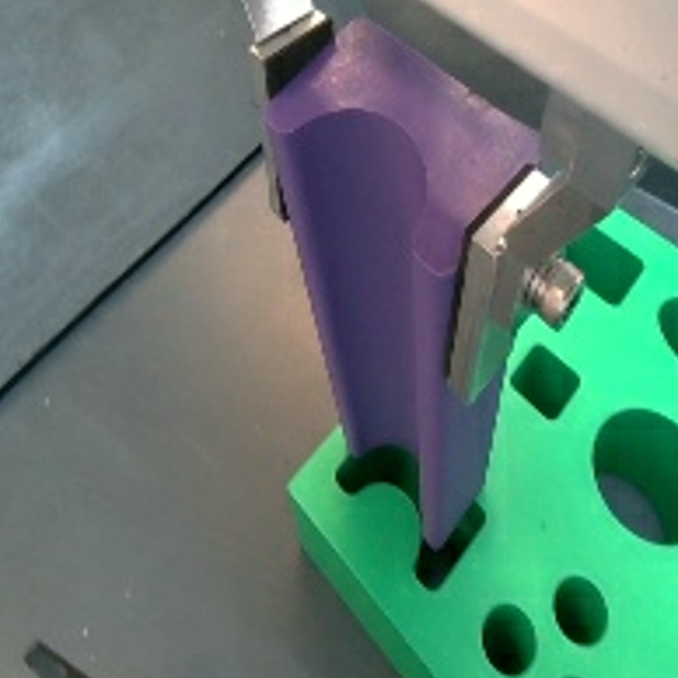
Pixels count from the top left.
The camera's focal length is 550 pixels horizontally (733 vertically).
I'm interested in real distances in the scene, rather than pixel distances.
How far is it from the spot at (134, 312) over to the spot at (518, 421)?
Answer: 25.7 cm
farther from camera: the spot at (403, 553) than the spot at (249, 386)?
Answer: No
what depth is the spot at (124, 403) at
Answer: 34.1 cm
